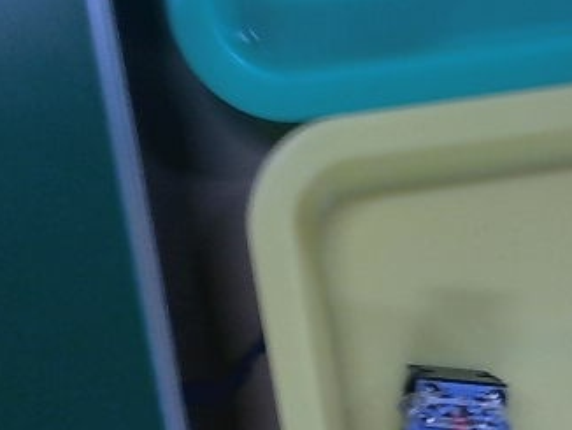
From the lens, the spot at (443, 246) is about 29.7 cm away.
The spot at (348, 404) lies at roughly 29.8 cm from the camera.
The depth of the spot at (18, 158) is 22.7 cm.
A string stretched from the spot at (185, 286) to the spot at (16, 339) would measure 8.1 cm.
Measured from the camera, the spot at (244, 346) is 30.1 cm away.
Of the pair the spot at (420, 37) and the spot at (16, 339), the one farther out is the spot at (420, 37).
